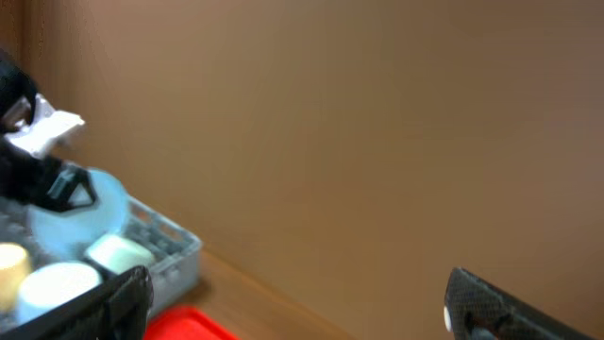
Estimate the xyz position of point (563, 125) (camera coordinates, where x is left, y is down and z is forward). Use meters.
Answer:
(-0.385, -0.064, 0.441)

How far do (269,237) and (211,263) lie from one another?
0.176 metres

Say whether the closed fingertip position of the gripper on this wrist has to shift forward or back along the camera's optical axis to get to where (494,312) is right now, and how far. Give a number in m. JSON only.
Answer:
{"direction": "back", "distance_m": 0.022}

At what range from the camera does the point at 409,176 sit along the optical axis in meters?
0.545

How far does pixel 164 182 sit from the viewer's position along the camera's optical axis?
31.93 inches

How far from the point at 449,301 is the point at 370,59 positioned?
1.648ft

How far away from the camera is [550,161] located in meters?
0.461

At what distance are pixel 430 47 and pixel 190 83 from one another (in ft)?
1.682

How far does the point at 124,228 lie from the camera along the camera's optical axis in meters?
0.693

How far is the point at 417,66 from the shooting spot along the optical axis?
504mm

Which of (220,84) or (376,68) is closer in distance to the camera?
(376,68)

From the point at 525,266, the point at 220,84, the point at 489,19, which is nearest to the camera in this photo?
the point at 489,19

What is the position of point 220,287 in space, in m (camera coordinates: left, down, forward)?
(0.180, 0.270, 0.695)

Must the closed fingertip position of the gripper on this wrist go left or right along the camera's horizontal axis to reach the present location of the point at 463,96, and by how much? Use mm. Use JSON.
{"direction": "right", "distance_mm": 262}

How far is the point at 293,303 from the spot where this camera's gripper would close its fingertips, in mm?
675

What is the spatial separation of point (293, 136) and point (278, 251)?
0.269m

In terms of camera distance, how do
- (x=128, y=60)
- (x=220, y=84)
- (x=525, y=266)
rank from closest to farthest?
(x=525, y=266), (x=220, y=84), (x=128, y=60)

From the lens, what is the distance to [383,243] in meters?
0.592

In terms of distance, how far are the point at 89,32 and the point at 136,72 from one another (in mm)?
199

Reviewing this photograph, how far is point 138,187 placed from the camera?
858mm

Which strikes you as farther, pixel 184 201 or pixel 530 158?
pixel 184 201

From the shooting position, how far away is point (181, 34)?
0.689m

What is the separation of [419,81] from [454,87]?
5.4 centimetres

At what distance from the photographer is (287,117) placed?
0.621m

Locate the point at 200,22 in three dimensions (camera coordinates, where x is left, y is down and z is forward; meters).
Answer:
(0.215, -0.319, 0.662)

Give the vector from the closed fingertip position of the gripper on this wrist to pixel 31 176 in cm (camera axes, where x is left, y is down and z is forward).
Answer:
(32.3, -2.6, 27.2)
